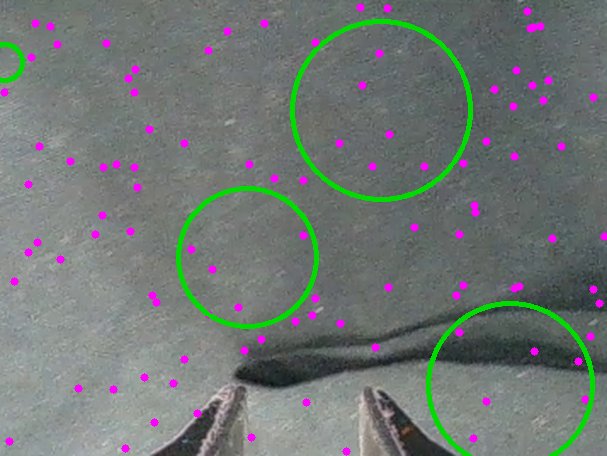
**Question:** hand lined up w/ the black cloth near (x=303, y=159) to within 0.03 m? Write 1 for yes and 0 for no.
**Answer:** 0

